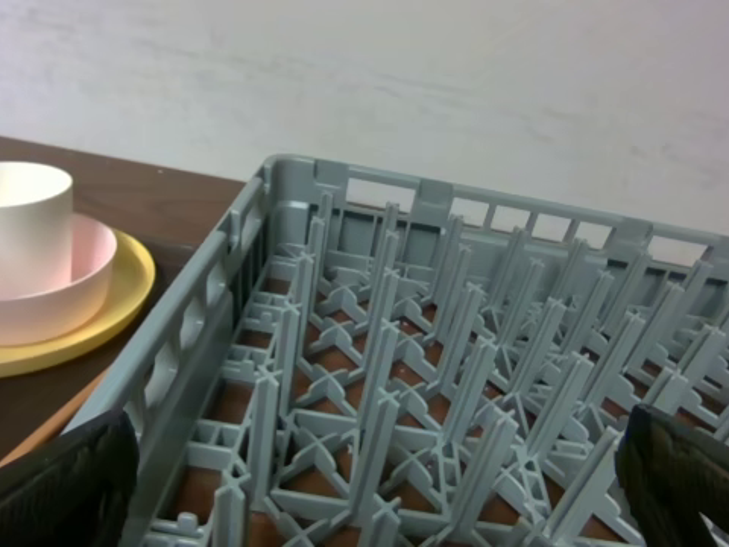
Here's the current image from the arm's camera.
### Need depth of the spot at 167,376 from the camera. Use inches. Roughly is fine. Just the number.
9

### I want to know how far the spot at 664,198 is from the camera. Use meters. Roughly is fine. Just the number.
0.57

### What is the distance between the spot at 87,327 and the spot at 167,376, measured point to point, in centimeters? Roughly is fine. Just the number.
13

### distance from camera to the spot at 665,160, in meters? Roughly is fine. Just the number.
0.55

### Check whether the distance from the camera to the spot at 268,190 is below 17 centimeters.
Nope

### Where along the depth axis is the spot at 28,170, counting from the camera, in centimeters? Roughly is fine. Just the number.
34

